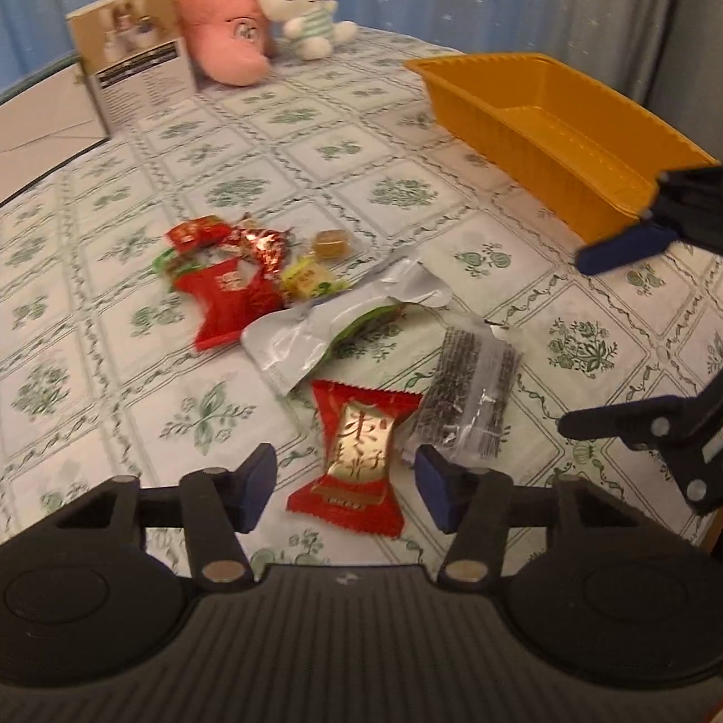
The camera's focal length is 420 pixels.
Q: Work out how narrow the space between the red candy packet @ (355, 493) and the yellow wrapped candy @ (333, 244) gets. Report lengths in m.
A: 0.102
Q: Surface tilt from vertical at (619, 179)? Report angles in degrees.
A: 89
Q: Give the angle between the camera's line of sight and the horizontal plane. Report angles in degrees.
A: 59
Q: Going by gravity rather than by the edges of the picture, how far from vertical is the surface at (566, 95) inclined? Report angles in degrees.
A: 13
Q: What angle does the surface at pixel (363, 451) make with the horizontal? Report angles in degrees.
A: 9
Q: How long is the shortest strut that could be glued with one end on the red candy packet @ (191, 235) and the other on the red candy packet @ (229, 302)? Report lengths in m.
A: 0.035
